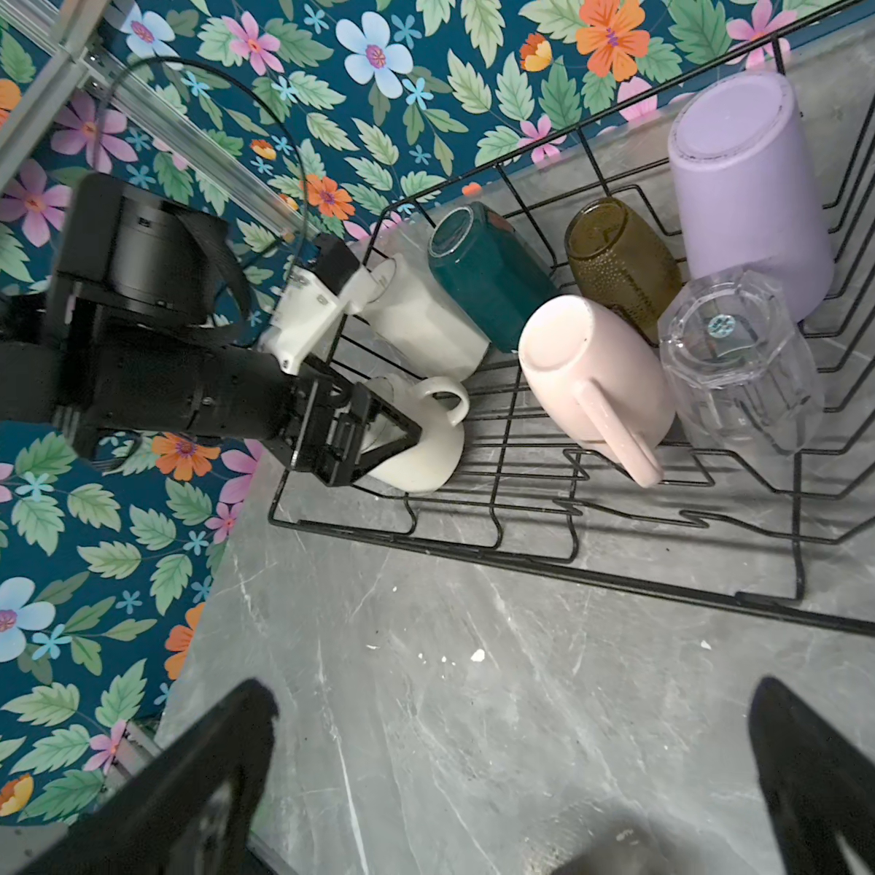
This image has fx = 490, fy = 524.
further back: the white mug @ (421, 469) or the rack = white mug
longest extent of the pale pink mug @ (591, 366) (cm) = 11.6
